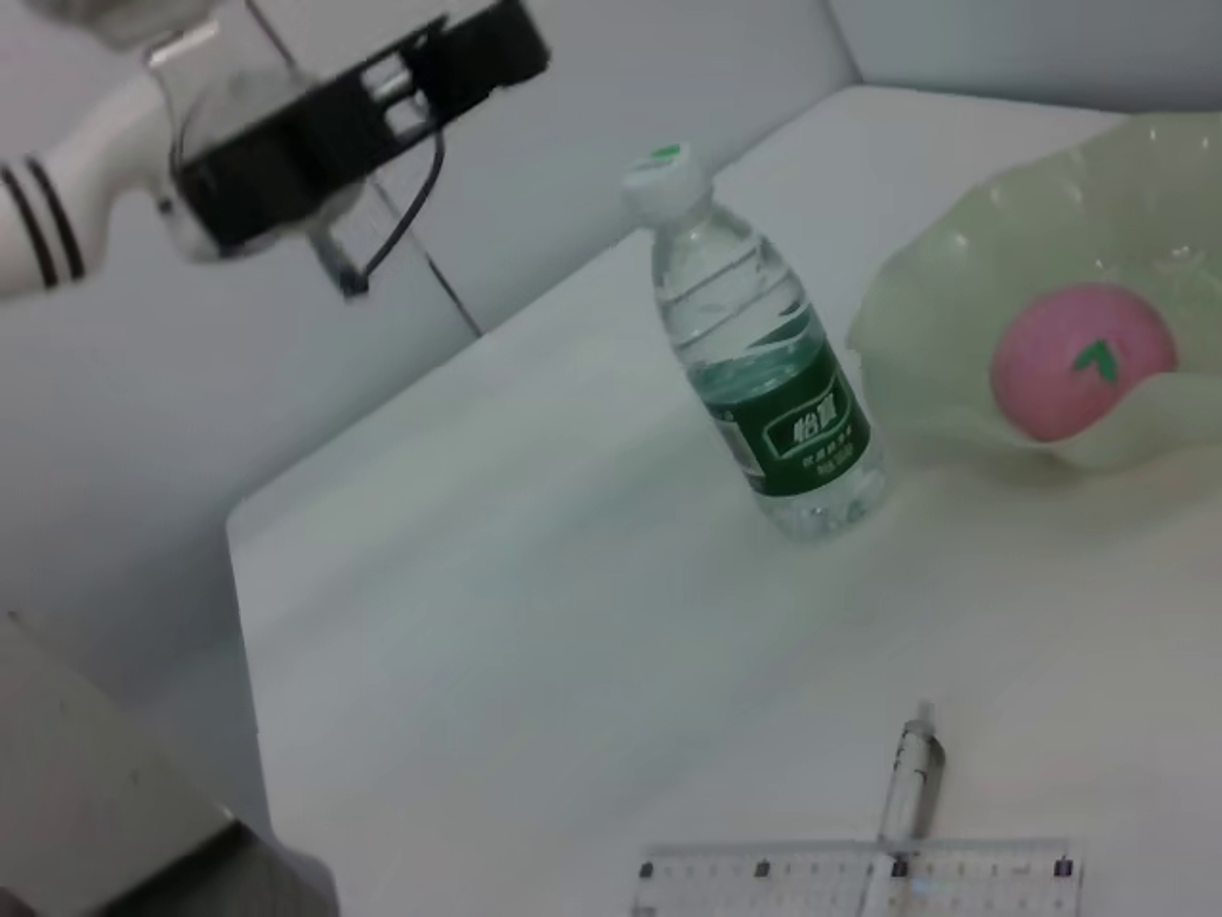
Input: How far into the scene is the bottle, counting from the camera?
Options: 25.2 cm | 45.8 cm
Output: 45.8 cm
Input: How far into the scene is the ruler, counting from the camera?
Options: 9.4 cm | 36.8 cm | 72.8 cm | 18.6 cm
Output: 36.8 cm
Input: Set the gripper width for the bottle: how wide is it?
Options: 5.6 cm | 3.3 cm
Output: 5.6 cm
